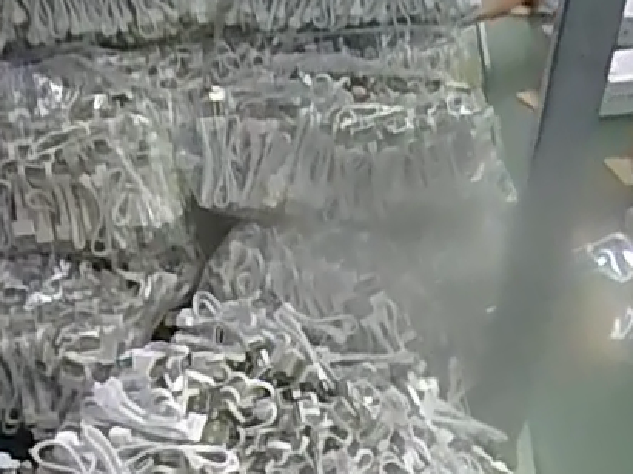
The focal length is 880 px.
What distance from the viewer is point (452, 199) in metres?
0.637

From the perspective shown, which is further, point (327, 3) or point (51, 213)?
point (327, 3)

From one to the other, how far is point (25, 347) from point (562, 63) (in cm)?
35.5

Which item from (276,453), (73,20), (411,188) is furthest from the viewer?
(73,20)

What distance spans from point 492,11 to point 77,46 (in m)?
0.698

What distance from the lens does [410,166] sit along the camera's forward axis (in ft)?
2.073

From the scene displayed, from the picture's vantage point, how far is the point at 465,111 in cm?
62.6

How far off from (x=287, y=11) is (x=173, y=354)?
13.41 inches

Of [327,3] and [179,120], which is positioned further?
[327,3]

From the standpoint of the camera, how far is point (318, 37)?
2.417 ft

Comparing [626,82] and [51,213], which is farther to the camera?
[626,82]

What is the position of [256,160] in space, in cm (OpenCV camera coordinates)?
(-4.3, -5.4, 62.5)

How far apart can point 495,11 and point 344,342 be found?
76.0 cm

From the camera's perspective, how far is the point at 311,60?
2.284 feet

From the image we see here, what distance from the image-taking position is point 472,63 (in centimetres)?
127.8

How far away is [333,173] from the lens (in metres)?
0.625

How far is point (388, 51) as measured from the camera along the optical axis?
71.8 cm

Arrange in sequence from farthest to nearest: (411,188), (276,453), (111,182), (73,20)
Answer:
(73,20), (411,188), (111,182), (276,453)

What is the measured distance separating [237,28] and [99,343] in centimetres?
31.7

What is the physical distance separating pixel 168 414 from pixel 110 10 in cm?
37.9

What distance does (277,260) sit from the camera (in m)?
0.623

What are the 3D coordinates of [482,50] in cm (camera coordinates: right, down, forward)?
(23.6, -26.6, 125.6)

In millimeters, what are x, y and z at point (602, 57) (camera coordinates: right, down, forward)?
(149, -93, 460)
